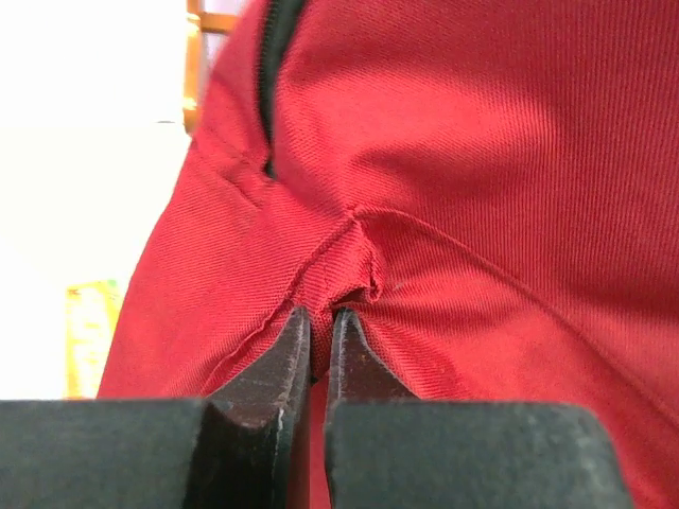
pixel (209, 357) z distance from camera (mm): 142
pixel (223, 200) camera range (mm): 164
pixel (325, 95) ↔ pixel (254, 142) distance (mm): 33
